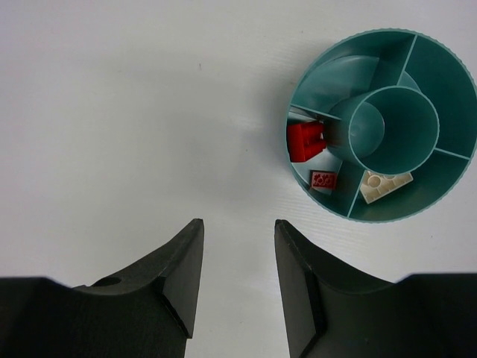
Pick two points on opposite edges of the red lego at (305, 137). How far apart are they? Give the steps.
True size ≈ 3.0 cm
Edges: (303, 123), (309, 158)
Size in the image = sqrt((309 - 303)^2 + (158 - 123)^2) = 36 px
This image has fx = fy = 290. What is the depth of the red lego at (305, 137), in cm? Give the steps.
Depth = focal length * true size / size in the image = 290 * 3.0 / 36 = 24.2 cm
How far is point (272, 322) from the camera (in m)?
0.367
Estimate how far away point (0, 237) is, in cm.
37.3
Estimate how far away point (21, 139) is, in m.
0.346
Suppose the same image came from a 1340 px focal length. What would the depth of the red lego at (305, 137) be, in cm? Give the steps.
Depth = focal length * true size / size in the image = 1340 * 3.0 / 36 = 111.7 cm
